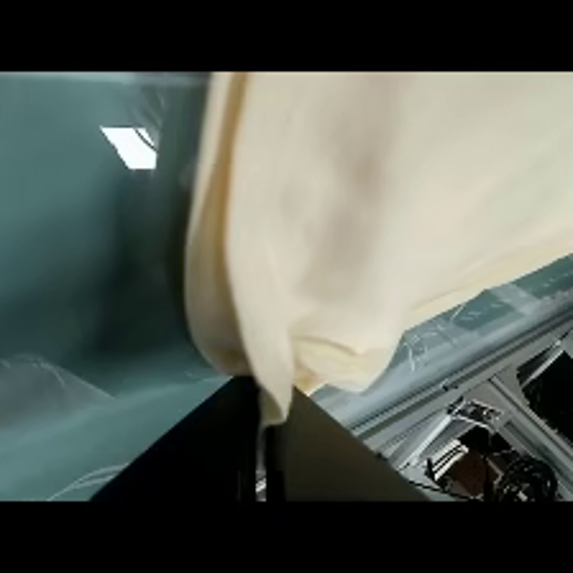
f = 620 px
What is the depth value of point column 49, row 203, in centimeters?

Approx. 9.9 centimeters.

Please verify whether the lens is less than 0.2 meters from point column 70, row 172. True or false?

True.

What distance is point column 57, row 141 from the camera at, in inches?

Approx. 3.6 inches.

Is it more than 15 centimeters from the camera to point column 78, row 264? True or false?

False.

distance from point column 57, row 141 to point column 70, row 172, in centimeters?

Approx. 0.6 centimeters.

